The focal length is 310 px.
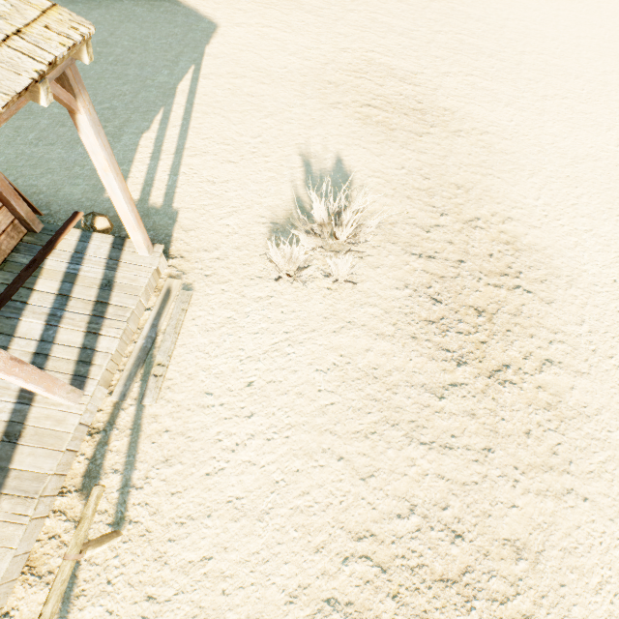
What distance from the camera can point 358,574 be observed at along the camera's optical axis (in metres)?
3.77

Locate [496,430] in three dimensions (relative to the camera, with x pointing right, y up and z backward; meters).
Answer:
(2.95, -1.91, -4.88)

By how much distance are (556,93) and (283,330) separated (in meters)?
14.2

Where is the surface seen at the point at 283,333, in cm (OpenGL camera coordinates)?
(-43, -40, -519)

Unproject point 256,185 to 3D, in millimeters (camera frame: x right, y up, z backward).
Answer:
(-1166, 2750, -6848)

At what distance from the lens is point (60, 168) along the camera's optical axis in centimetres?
627

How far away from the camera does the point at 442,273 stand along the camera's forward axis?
6348 millimetres

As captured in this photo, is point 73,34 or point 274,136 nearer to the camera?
point 73,34

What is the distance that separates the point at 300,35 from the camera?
1086 cm

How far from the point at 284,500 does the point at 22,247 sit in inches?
214

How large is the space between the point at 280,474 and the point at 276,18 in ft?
48.0

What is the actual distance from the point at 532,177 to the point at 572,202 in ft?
3.92

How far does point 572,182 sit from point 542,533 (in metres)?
9.03

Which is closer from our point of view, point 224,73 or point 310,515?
point 310,515

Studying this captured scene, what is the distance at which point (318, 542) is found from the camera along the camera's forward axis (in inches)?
152

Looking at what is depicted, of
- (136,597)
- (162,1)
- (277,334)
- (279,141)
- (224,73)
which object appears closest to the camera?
(136,597)

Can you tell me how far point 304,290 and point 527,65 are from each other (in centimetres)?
1465

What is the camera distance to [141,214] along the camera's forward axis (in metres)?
6.00

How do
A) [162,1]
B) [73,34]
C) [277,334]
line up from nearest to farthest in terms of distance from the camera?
[73,34] < [277,334] < [162,1]

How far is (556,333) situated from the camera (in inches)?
236

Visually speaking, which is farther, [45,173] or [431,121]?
[431,121]

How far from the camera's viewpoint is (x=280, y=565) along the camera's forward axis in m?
3.70

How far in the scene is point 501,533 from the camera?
4.20 metres
